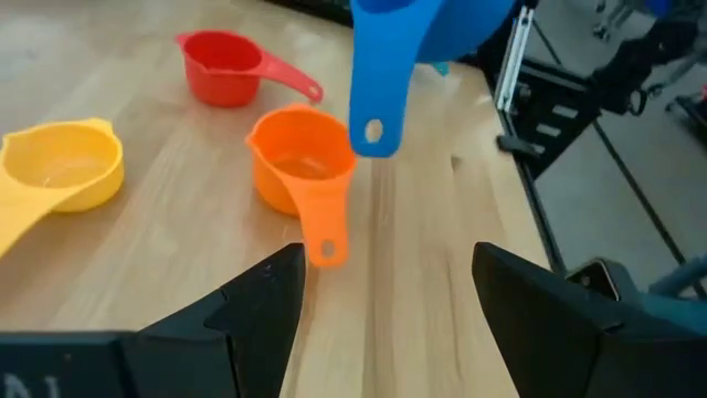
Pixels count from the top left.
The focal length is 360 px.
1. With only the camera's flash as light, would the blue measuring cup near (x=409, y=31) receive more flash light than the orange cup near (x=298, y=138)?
yes
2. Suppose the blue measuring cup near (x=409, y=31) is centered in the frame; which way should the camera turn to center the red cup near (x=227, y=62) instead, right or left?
left
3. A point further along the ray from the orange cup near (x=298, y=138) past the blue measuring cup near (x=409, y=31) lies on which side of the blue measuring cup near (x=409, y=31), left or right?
right
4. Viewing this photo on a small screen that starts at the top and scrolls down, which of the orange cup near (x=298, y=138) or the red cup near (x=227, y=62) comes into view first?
the red cup
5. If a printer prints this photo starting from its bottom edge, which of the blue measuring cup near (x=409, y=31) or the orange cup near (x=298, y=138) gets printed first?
the orange cup
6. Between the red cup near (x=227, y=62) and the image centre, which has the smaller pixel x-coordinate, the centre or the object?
the object
